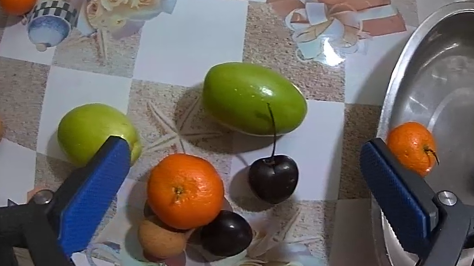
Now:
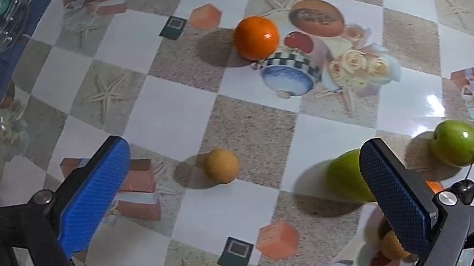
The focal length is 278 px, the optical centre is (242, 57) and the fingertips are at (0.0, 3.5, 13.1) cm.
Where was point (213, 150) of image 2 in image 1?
out of view
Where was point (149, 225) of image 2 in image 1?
out of view
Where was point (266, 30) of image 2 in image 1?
out of view
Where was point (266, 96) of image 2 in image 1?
[29, 50]
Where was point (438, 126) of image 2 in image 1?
[208, 72]
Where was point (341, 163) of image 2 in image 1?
[64, 121]
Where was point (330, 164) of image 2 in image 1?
[60, 123]
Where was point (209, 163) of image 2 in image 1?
out of view
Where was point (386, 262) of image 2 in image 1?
[162, 255]
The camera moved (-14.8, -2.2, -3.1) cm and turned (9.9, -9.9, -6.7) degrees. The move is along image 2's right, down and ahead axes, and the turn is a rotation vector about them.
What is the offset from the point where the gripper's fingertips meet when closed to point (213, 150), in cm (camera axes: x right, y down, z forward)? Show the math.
Match in image 1: out of view, so can't triangulate
Depth by eye ≈ 18.4 cm
Right of the camera ≈ -2.0 cm
Down from the camera ≈ 6.5 cm
Offset = (right, down, depth) − fingertips = (-2.0, 6.5, 18.4) − (0.0, 3.5, 13.1) = (-2.0, 3.0, 5.3) cm
Would closing now pinch that exact spot? no
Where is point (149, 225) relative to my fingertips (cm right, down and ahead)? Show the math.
Match in image 1: out of view, so can't triangulate
Depth by eye ≈ 17.2 cm
Right of the camera ≈ -7.0 cm
Down from the camera ≈ 12.7 cm
Offset = (right, down, depth) − fingertips = (-7.0, 12.7, 17.2) − (0.0, 3.5, 13.1) = (-7.0, 9.2, 4.1) cm
Would closing now pinch that exact spot? no
